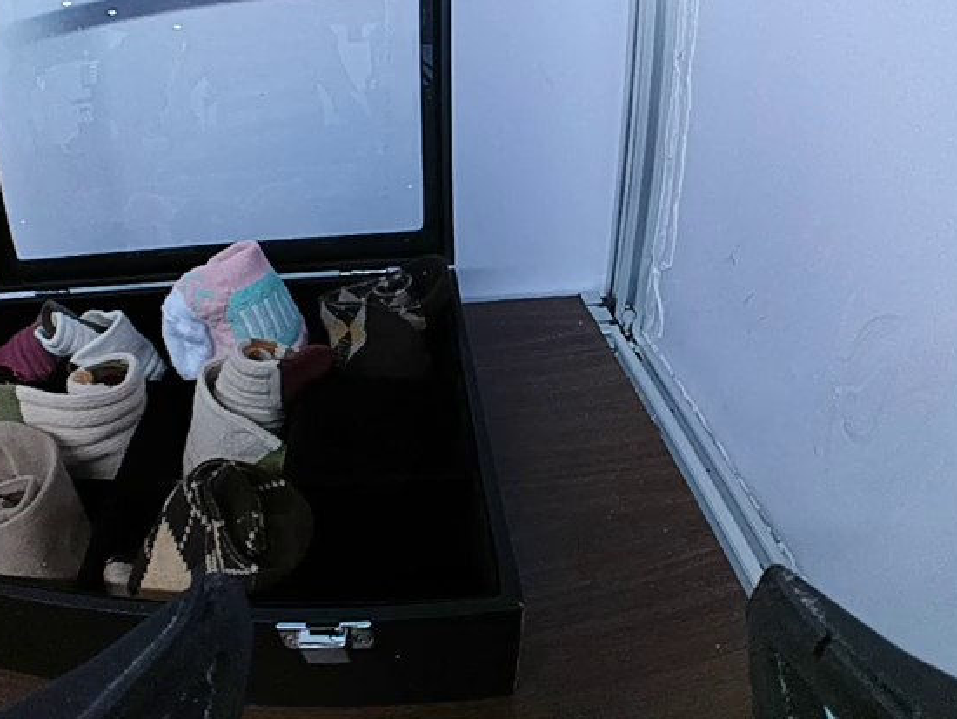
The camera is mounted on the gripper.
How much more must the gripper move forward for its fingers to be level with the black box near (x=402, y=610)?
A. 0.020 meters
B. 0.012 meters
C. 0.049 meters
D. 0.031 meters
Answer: C
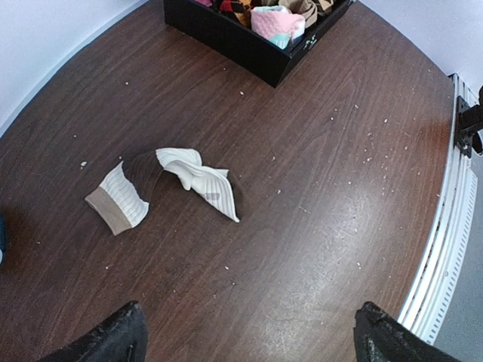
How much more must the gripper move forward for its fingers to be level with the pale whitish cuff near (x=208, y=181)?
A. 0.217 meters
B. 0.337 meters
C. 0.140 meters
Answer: A
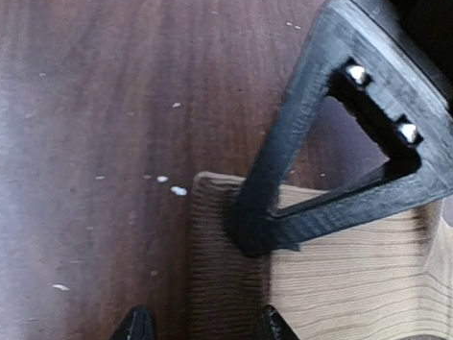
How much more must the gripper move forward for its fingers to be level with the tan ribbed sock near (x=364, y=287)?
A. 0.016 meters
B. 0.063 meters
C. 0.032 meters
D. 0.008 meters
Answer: C
